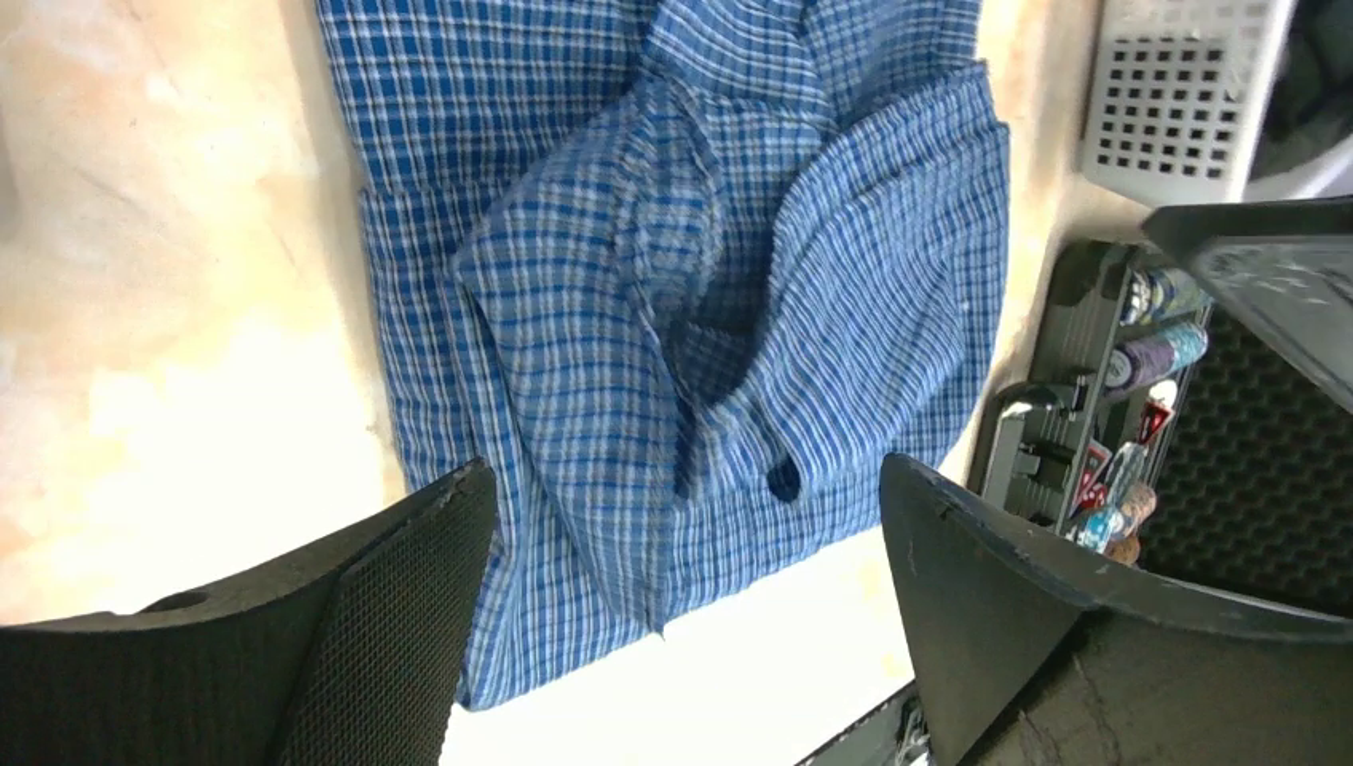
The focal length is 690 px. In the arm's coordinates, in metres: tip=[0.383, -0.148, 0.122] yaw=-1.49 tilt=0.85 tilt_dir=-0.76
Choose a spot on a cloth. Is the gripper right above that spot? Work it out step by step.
Cloth: at (683, 195)
Where the gripper would land: (535, 388)
Offset right in the image: about 0.042 m
Offset up in the image: about 0.052 m
Image right, in the arm's axes = (cos(yaw), sin(yaw)) = (cos(-1.49), sin(-1.49)) = (0.081, -0.997)
Image up, in the arm's axes = (-sin(yaw), cos(yaw)) = (0.997, 0.081)
Move = offset right * image right + offset up * image up = 0.042 * (0.081, -0.997) + 0.052 * (0.997, 0.081) = (0.055, -0.038) m
Target = tip + move = (0.383, -0.148) + (0.055, -0.038) = (0.438, -0.186) m
Distance to move = sqrt(0.055^2 + (-0.038)^2) = 0.067 m
Lined up (within 0.02 m)? 0.067 >= 0.02, so no
